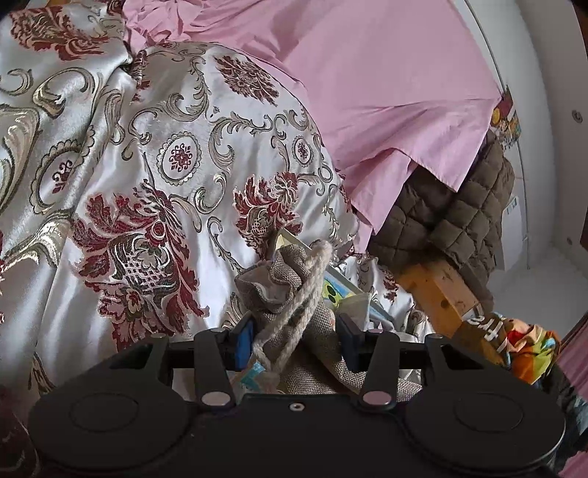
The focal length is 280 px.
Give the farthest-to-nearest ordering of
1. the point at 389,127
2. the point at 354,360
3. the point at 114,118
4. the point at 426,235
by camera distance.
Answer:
the point at 389,127
the point at 426,235
the point at 114,118
the point at 354,360

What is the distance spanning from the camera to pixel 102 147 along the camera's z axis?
0.500 feet

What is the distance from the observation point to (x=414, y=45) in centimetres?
77.5

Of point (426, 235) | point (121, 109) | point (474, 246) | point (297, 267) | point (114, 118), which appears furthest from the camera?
point (426, 235)

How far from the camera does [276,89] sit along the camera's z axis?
1.781 ft

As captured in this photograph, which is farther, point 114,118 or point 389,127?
point 389,127

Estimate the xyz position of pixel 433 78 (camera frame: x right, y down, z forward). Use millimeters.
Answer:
(560, -727, 865)

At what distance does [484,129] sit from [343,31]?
0.590m

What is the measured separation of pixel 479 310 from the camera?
64.1 cm

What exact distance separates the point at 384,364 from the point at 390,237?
0.770m

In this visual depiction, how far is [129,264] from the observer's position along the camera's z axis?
0.662 ft

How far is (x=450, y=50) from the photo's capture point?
80.6 centimetres

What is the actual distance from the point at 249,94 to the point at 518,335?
2.752 ft

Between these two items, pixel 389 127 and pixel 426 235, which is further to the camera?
pixel 389 127

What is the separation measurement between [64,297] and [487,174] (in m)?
1.001

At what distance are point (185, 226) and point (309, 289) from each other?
224 mm

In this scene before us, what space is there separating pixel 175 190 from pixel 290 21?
0.748 m

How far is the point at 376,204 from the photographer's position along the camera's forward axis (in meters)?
0.756

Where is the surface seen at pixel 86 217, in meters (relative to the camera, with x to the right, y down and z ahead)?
(-0.183, -0.032, 0.186)

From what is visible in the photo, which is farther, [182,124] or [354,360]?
[182,124]

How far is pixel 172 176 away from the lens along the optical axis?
33.0 centimetres

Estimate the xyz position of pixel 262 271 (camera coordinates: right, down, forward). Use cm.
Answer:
(-1.9, 0.9, 14.6)

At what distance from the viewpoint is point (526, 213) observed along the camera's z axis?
1.696 meters
